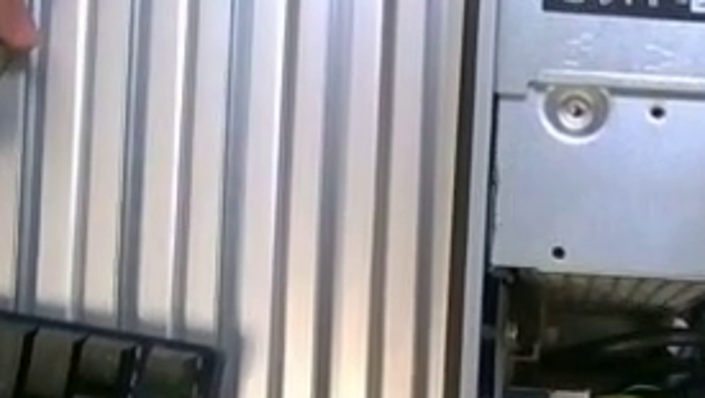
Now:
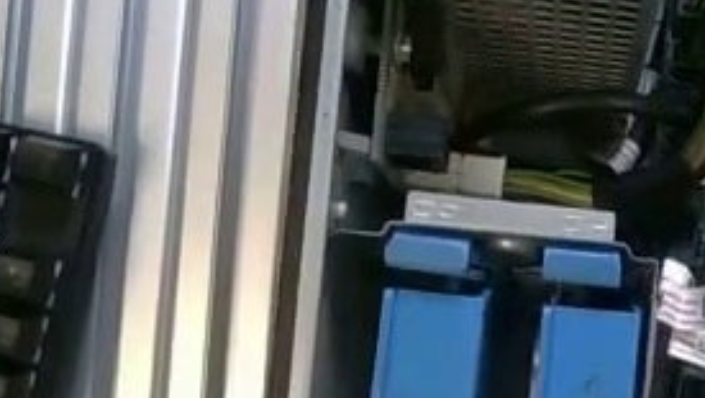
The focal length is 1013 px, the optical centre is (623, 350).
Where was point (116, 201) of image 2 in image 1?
[228, 392]
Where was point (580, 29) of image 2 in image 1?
[654, 293]
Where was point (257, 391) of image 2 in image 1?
out of view
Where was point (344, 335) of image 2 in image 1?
out of view
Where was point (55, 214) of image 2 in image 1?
out of view
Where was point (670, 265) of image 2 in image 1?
out of view
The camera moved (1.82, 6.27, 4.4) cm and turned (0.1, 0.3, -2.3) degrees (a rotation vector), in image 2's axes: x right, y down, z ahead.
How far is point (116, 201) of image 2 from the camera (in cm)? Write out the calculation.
Match in image 1: (228, 392)
Lens distortion: small
Corrected for the turn = (228, 392) rotated by (-0.1, -0.3, 2.3) degrees = (220, 378)
Disparity in y = 378 - 201 = 177 px
Pixels from centre = 378 - 350 = 28 px
Depth = (focal length · move down - pixels from centre · move ahead) / disparity = (1013 · 6.27 - 28 · 4.4) / 177 = (6351.51 - 123.2) / 177 = 6228.31 / 177 = 35.2 cm
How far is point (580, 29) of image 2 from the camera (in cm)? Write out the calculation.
Match in image 1: (654, 293)
Lens distortion: small
Corrected for the turn = (654, 293) rotated by (-0.1, -0.3, 2.3) degrees = (651, 296)
Disparity in y = 296 - 29 = 267 px
Pixels from centre = 296 - 350 = -54 px
Depth = (focal length · move down - pixels from centre · move ahead) / disparity = (1013 · 6.27 - (-54) · 4.4) / 267 = (6351.51 - (-237.6)) / 267 = 6589.11 / 267 = 24.7 cm
